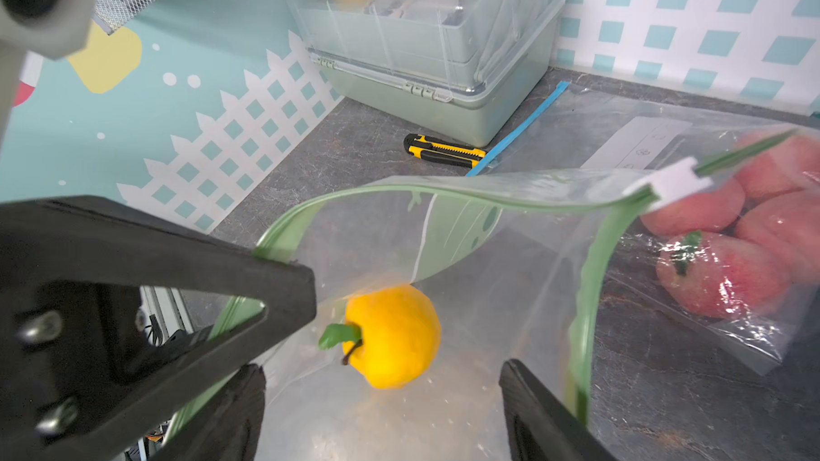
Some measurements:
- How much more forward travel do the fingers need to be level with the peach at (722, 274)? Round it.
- 14 cm
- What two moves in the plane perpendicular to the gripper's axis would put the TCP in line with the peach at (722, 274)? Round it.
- 28 cm to the right; 6 cm down
